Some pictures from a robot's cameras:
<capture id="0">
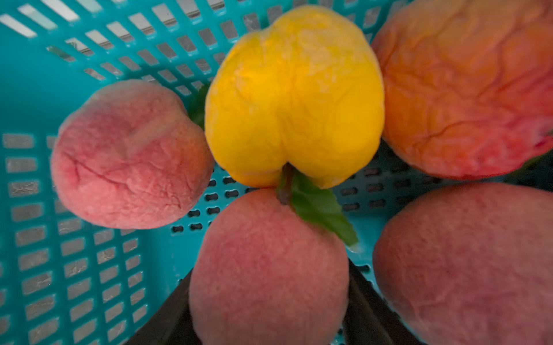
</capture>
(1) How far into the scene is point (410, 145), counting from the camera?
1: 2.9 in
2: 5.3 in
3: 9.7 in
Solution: 1
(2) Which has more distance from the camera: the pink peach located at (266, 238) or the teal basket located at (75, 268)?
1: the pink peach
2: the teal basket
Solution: 2
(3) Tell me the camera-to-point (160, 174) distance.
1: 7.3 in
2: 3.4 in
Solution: 2
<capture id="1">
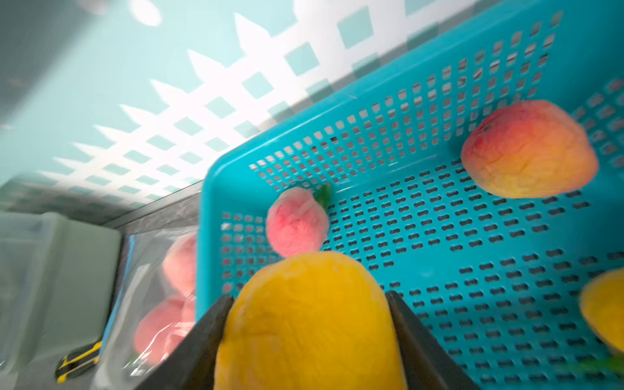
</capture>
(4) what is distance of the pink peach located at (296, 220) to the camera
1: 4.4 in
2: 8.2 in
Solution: 2
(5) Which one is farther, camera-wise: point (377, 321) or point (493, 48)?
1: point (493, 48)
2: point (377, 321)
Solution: 1
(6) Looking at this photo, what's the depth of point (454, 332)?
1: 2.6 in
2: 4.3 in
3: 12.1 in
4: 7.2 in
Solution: 4
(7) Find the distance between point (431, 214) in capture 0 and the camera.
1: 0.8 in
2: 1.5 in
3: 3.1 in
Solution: 3
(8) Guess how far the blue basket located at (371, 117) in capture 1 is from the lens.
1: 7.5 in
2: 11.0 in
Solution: 1
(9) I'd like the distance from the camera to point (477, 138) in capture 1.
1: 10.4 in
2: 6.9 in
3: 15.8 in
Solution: 2
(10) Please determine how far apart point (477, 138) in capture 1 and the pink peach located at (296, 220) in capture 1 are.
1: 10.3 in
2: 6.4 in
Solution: 2
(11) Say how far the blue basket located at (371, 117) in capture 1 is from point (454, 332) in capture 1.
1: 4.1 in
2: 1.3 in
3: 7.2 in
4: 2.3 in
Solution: 3
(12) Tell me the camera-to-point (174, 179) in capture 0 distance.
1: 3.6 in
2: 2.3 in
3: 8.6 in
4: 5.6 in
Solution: 1
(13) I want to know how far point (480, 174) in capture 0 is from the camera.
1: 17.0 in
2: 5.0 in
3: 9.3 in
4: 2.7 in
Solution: 4
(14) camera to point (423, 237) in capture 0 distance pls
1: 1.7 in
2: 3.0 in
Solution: 2
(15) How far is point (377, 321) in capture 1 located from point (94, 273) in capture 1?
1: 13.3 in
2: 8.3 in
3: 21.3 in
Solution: 3
